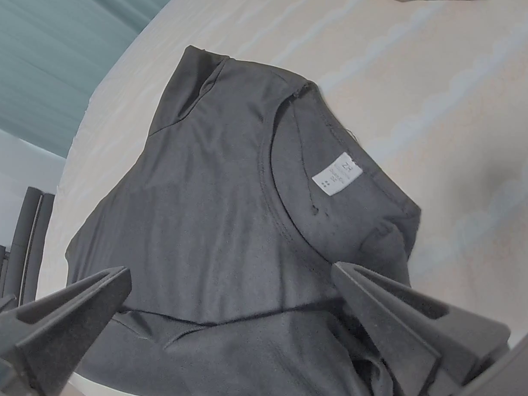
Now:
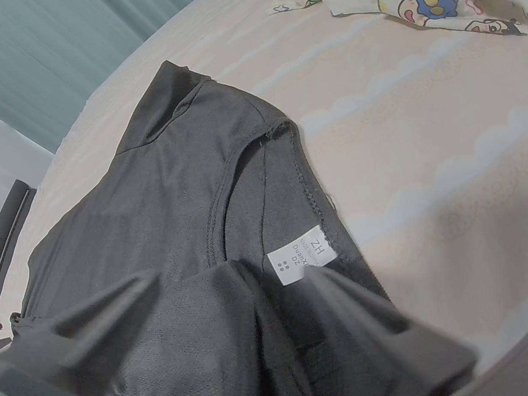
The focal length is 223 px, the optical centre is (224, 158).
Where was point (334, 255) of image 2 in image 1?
[360, 171]
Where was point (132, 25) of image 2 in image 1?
[124, 19]
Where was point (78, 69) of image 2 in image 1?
[75, 69]
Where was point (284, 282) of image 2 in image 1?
[329, 193]
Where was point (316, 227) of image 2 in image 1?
[344, 153]
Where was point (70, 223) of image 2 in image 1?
[109, 207]
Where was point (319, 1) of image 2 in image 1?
out of view
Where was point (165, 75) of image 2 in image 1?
[190, 58]
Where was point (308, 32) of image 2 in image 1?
[311, 10]
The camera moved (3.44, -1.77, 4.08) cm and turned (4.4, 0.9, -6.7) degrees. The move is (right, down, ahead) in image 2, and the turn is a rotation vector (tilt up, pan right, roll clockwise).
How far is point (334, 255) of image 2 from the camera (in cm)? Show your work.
Same point in image 1: (360, 171)
Lens distortion: too large to triangulate
Depth by eye ≈ 9.7 cm
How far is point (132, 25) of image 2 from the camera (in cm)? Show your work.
Same point in image 1: (124, 19)
Lens distortion: too large to triangulate
Depth by eye ≈ 129.8 cm
